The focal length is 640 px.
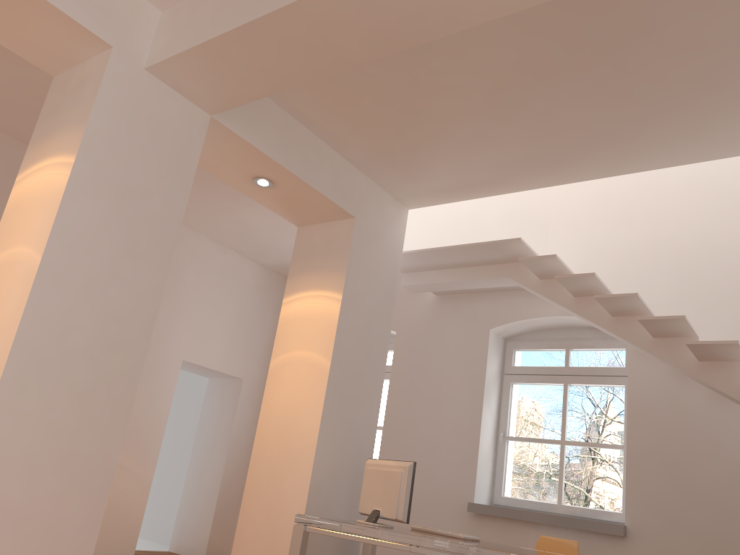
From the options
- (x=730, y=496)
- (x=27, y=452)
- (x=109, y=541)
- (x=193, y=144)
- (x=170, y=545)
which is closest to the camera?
(x=27, y=452)

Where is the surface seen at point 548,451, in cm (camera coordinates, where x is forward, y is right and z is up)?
(763, 213, -207)

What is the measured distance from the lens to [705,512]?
4699 millimetres

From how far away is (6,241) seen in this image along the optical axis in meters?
3.40

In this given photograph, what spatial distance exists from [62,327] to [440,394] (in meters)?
3.98

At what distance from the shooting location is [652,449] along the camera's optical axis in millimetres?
5049

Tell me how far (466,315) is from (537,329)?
0.70 metres

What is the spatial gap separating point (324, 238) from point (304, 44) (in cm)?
222

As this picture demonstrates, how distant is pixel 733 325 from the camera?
5.02m

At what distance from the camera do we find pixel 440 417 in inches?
246

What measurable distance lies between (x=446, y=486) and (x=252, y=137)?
365cm

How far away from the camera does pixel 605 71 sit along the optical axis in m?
3.67

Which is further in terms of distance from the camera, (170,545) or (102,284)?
(170,545)

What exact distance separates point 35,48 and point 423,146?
2.56 m

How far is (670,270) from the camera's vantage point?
5.46m

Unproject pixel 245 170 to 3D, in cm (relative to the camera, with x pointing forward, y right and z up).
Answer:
(463, -90, 78)

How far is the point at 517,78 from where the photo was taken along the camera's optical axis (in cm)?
384

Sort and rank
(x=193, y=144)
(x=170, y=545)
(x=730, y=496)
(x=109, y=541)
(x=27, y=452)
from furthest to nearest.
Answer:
(x=170, y=545), (x=109, y=541), (x=730, y=496), (x=193, y=144), (x=27, y=452)

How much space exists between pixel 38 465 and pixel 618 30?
11.8 ft

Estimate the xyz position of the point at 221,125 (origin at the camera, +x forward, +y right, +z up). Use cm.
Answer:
(409, -95, 97)

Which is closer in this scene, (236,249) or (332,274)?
(332,274)

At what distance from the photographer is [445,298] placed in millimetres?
6700

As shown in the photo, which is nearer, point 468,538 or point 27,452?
point 27,452
